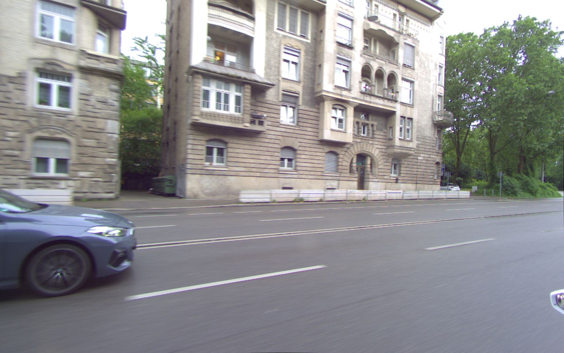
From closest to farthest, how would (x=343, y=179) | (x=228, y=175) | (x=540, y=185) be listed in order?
(x=228, y=175) → (x=343, y=179) → (x=540, y=185)

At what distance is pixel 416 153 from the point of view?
29935 mm

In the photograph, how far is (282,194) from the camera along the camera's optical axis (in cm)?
1884

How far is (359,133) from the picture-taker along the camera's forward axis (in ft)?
84.4

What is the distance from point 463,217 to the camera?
11819mm

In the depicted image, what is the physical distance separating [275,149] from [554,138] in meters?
48.8

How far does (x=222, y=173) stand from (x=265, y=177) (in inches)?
128

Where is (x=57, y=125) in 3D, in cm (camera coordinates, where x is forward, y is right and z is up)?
(1493, -1170, 263)

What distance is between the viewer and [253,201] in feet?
57.0

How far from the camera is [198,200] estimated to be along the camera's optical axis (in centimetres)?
1687

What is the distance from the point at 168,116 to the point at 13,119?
38.2 ft

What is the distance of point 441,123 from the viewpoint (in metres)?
32.2

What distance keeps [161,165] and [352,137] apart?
1834cm

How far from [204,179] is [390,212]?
1166 centimetres

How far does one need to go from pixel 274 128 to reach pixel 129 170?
22.1 metres

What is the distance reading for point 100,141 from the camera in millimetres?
15923

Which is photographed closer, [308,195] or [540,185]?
[308,195]

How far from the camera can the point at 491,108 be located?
3637 centimetres

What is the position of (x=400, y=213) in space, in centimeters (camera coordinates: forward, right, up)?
(1293, 522, -150)

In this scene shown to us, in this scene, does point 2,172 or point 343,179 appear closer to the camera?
point 2,172

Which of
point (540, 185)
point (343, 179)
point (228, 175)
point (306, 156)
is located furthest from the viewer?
point (540, 185)

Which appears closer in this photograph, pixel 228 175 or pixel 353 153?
pixel 228 175

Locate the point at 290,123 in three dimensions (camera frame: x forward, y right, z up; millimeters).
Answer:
(22108, 521, 4073)
